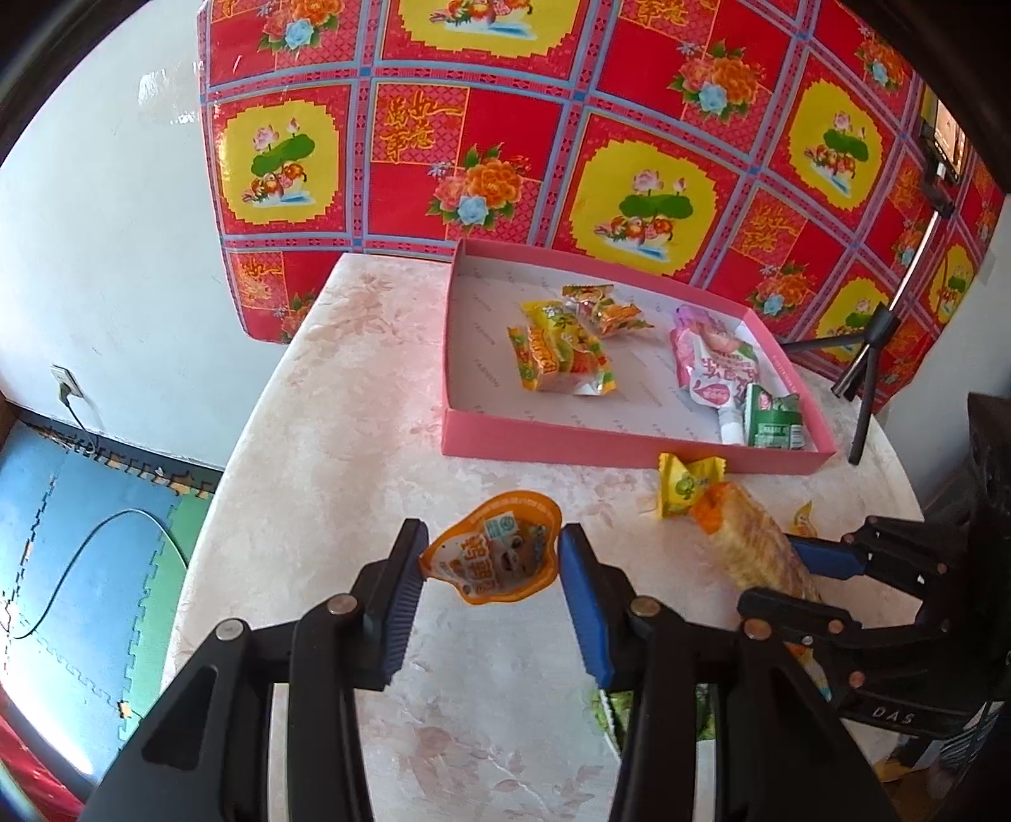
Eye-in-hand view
Q: Using only one horizontal arrow key, which one, left or right, walks a crosshair from the orange snack pouch @ 490,547 onto the green packet @ 774,420?
A: right
Q: Someone ordered these by distance from the lens, farthest first: the orange snack pouch @ 490,547, then the pink-white pouch @ 714,364. Is that wrong or correct?
A: wrong
Q: For someone facing the lens head-on, which arm, left or right, could reach the pink-white pouch @ 714,364 without crossing their body?
A: left
Q: Which way should the green packet @ 774,420 slide to reach the farther side edge of the photo, right or left?
A: left
Q: Camera's view: is leftward or rightward the way to push the pink-white pouch @ 714,364 so it ends up touching the orange snack pouch @ 490,547?
A: leftward
